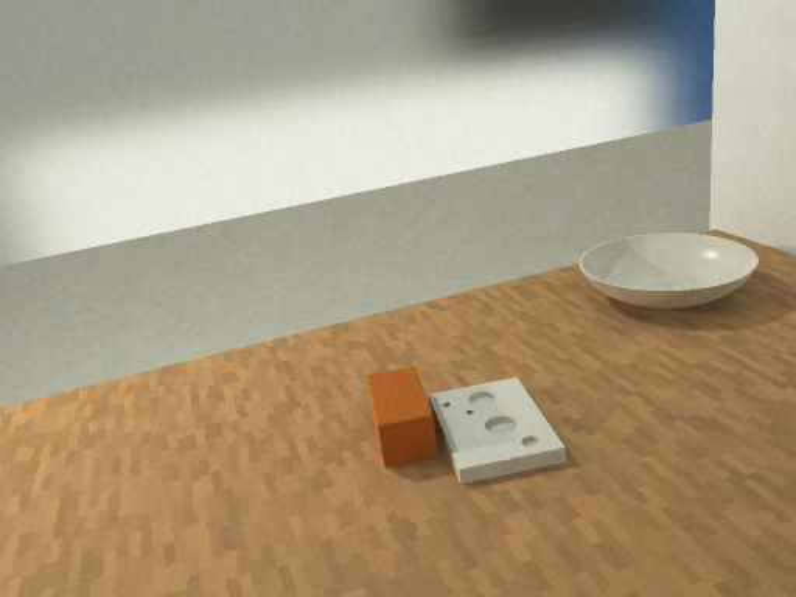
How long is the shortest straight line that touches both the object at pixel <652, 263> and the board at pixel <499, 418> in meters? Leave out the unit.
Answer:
0.174
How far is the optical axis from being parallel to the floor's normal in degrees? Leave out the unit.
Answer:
69
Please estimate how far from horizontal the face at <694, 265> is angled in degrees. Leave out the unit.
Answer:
32
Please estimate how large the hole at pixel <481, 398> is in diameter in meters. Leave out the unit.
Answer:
0.023
